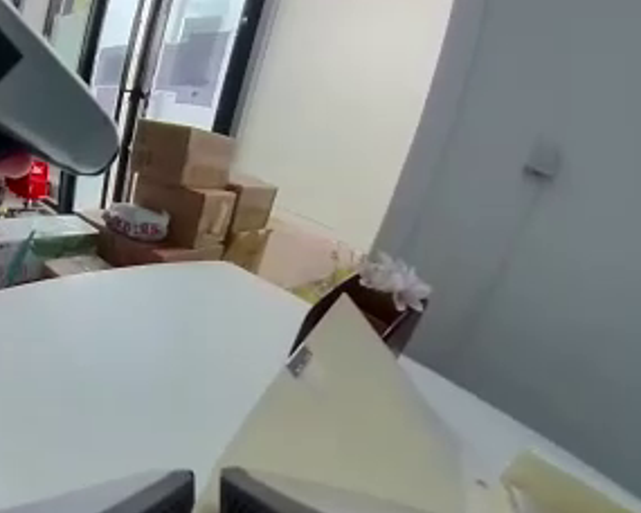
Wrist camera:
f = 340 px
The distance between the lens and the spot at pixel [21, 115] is 78 mm.
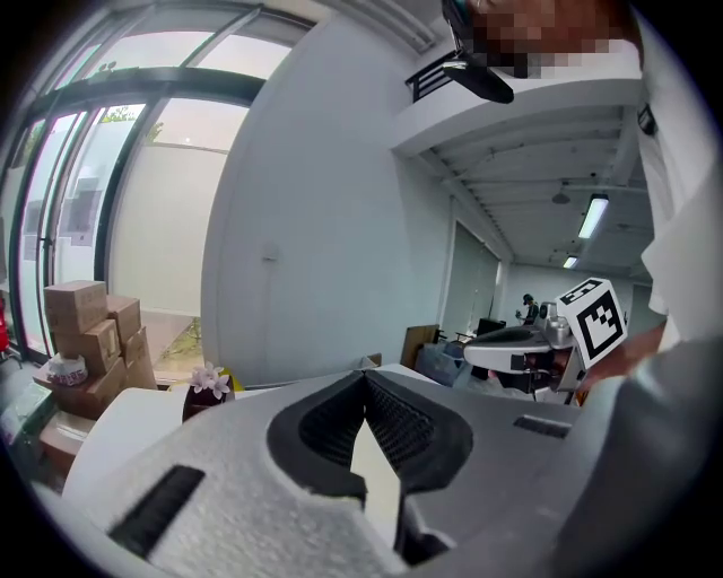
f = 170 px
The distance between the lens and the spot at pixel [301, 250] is 1011 mm.
